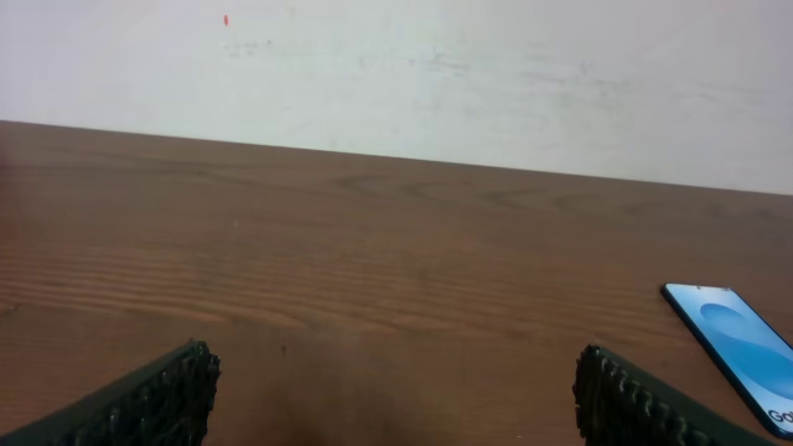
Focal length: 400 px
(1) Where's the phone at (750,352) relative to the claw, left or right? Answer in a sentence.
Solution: From the hand's current position, the phone at (750,352) is to the right.
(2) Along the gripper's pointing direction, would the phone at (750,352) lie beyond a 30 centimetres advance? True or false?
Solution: false
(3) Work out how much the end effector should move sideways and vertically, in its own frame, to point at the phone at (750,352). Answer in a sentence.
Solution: The alignment correction needed for the phone at (750,352) in gripper coordinates is 29.4 centimetres right and 17.1 centimetres down.
